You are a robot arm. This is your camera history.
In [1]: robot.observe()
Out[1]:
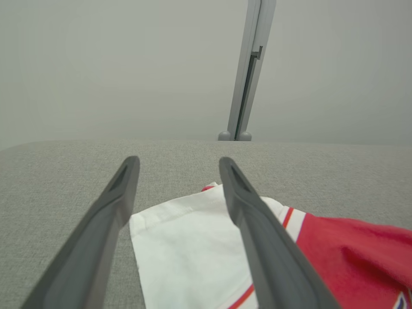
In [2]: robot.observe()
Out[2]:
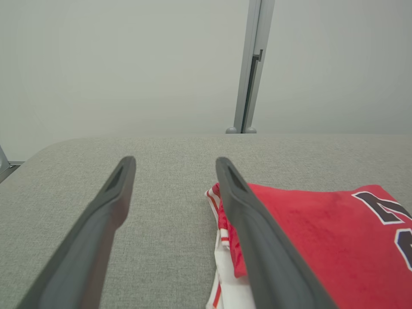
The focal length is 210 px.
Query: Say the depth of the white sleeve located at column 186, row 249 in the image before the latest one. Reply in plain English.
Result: Looks like 18.6 cm.
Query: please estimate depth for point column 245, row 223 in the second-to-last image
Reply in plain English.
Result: Its depth is about 7.7 cm.
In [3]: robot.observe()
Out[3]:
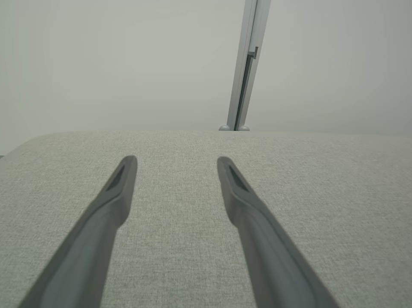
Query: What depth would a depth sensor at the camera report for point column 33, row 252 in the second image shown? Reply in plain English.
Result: Estimated at 21.0 cm.
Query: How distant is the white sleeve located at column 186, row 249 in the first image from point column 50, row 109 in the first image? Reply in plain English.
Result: They're about 68.4 cm apart.
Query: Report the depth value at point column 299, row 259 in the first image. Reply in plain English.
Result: 6.3 cm.
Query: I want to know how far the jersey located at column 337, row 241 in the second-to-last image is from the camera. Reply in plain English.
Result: Maybe 20.2 cm.
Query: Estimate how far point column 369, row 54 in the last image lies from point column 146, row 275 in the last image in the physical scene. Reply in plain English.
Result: Around 84.7 cm.
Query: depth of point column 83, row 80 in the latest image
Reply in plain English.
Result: That's 64.4 cm.
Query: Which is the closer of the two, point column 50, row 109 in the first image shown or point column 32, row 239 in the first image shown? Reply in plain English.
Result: Point column 32, row 239 in the first image shown, I think.
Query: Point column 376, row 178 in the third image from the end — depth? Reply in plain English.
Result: Close to 32.7 cm.
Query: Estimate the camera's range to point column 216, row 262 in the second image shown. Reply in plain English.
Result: 20.9 cm.
